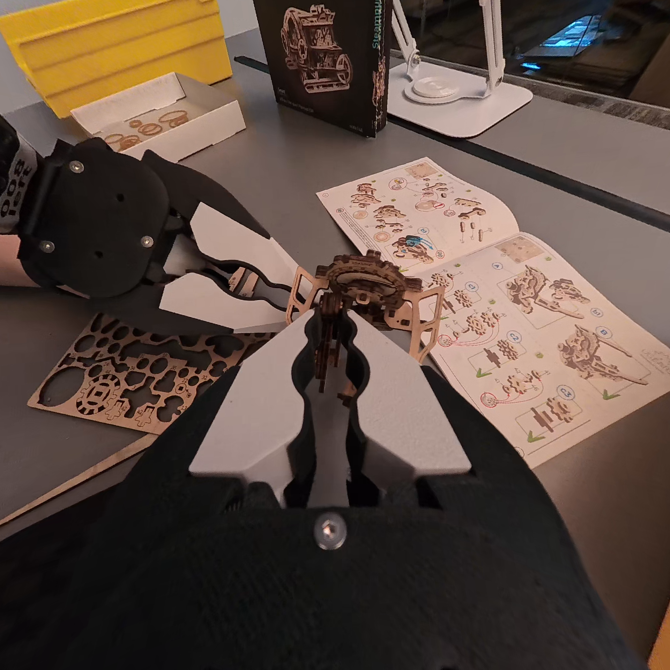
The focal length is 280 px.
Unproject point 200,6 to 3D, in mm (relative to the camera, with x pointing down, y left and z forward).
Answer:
(-490, 200, 419)

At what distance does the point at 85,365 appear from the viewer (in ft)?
0.706

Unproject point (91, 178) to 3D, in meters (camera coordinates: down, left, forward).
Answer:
(-0.076, 0.117, 0.136)

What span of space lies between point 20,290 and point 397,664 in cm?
39.1

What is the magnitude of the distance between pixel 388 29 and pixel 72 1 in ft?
1.831

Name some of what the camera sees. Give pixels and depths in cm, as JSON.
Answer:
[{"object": "model", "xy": [362, 286], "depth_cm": 14.0}, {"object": "yellow bin", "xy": [109, 54], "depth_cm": 39.3}, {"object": "white stand", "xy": [471, 105], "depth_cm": 37.7}, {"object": "open instruction booklet", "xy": [507, 290], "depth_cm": 21.8}, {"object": "cut-out plywood sheet", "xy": [127, 362], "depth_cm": 21.1}, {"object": "dark kit box", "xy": [319, 61], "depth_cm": 33.5}]

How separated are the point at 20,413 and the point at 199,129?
36.0 cm

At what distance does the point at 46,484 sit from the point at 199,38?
62.0cm

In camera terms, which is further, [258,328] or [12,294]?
[12,294]

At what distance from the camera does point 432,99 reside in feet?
1.256

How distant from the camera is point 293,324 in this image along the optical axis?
117 millimetres

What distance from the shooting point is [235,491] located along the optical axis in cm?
6.1

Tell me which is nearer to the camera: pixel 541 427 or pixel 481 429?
pixel 481 429

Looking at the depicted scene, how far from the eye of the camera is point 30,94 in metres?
1.773

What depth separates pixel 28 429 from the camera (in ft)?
0.637

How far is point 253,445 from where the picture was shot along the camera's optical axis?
69mm

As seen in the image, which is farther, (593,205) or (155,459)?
(593,205)

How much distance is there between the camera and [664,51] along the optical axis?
1543 mm
